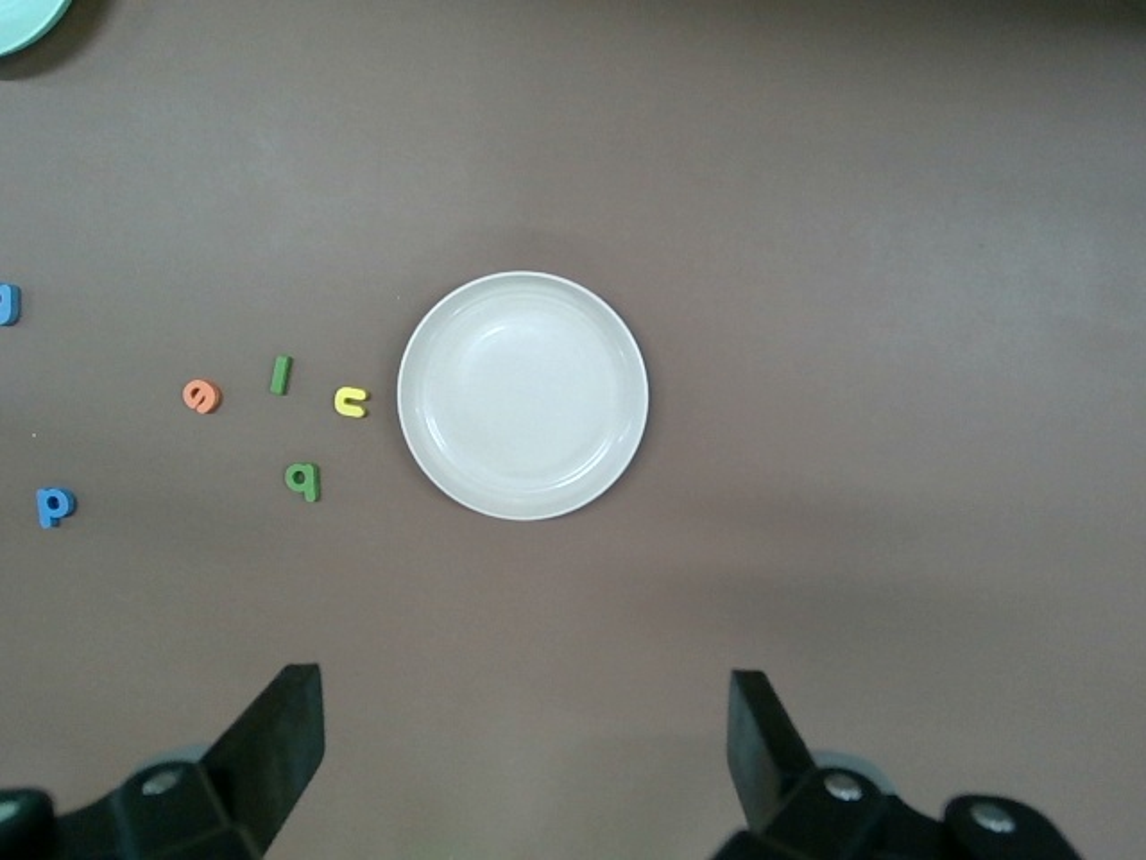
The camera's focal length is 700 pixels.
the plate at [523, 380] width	20cm
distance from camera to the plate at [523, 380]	57cm
